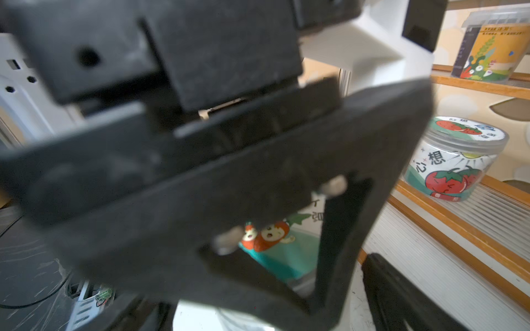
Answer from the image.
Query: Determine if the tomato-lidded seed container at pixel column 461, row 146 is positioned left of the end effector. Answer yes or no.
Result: No
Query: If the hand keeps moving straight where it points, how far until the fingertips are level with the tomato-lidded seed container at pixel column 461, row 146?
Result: Approx. 0.143 m
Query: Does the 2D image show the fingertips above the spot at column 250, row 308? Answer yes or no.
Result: Yes
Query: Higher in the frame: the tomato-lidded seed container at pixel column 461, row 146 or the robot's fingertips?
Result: The tomato-lidded seed container at pixel column 461, row 146
